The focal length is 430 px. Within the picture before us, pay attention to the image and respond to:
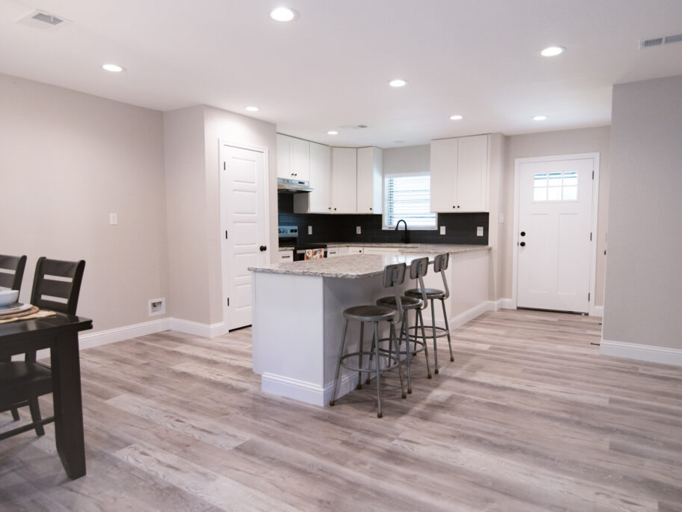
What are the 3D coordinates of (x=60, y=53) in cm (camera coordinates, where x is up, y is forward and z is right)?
(143, 304, -198)

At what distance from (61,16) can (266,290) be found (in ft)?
6.62

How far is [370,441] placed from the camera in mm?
2360

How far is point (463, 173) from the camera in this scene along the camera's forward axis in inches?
233

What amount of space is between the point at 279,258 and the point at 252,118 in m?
1.66

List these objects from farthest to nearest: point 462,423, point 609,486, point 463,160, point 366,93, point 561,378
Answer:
1. point 463,160
2. point 366,93
3. point 561,378
4. point 462,423
5. point 609,486

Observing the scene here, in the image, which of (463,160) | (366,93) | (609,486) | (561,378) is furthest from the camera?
(463,160)

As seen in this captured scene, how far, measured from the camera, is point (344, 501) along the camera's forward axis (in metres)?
1.85

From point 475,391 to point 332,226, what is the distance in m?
4.56

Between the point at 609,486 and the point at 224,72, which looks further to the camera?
the point at 224,72

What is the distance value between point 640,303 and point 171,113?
484 centimetres

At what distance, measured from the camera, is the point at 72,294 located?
7.09 feet

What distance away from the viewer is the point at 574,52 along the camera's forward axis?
121 inches

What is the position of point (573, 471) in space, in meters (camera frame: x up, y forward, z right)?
(-1.03, 2.09, 1.11)

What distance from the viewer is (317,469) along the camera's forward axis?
210 centimetres

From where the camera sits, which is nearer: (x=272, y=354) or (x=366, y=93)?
(x=272, y=354)

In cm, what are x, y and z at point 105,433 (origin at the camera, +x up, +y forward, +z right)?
(-100, 243, -133)

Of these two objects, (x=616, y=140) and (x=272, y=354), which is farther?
(x=616, y=140)

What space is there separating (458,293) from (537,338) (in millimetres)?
929

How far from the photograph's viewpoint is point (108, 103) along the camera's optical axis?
4.17 m

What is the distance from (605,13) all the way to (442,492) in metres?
2.69

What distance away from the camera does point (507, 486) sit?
198 centimetres

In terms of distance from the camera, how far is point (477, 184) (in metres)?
5.82
